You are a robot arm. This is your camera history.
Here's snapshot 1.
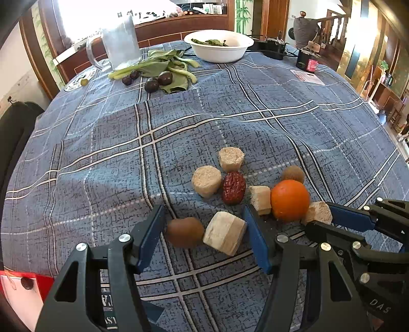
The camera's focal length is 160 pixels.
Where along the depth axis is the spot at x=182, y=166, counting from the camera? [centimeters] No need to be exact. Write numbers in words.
fourteen centimetres
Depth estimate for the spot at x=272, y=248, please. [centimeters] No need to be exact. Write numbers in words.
seven centimetres
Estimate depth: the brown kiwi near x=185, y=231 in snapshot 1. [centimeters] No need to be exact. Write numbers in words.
nine centimetres
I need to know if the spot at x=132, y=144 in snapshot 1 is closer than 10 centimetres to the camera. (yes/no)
no
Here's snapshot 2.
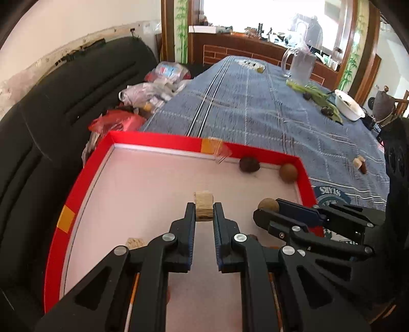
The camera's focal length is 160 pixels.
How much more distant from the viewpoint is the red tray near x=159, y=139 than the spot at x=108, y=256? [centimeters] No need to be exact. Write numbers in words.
twelve centimetres
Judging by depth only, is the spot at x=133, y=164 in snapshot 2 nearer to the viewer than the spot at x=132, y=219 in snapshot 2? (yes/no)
no
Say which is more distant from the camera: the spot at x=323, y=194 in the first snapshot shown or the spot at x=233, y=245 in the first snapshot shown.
the spot at x=323, y=194 in the first snapshot shown
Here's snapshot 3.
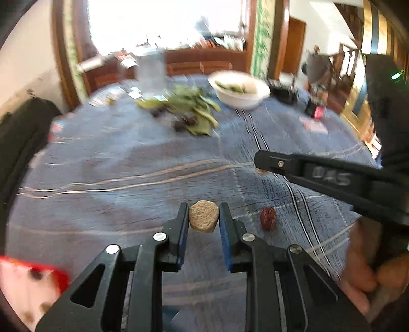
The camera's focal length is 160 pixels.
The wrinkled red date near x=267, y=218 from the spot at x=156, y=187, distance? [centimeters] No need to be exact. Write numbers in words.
fourteen centimetres
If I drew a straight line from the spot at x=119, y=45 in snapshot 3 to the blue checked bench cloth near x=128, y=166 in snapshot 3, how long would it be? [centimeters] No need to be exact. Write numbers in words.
one hundred twenty-one centimetres
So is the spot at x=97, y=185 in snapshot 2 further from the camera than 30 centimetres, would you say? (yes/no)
no
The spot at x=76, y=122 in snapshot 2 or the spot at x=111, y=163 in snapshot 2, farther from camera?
the spot at x=76, y=122 in snapshot 2
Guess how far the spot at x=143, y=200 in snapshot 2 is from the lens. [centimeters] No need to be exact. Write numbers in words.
fifteen centimetres
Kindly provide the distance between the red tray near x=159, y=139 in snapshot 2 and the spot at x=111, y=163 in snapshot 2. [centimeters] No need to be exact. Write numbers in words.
seven centimetres
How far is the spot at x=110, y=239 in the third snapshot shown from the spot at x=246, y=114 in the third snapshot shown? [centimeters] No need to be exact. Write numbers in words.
thirty-four centimetres
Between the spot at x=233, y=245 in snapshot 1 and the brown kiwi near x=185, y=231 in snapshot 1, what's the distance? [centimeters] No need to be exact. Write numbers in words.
three centimetres
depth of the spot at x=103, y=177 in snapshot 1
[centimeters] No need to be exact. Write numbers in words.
fourteen centimetres
